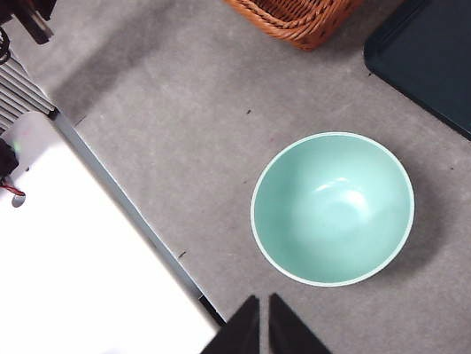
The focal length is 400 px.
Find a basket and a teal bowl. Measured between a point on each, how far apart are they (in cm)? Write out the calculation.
Basket: pixel (304, 22), depth ≈ 34.3 cm
Teal bowl: pixel (332, 203), depth ≈ 34.8 cm
Difference in the image plane ≈ 15.7 cm
Depth difference = 34.8 − 34.3 = 0.5 cm
Straight-line distance = √(difference in the image plane² + depth difference²) = √(15.7² + 0.5²) = 15.7 cm
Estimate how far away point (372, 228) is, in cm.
32.5
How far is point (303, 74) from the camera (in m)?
0.401
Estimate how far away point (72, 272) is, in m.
0.410
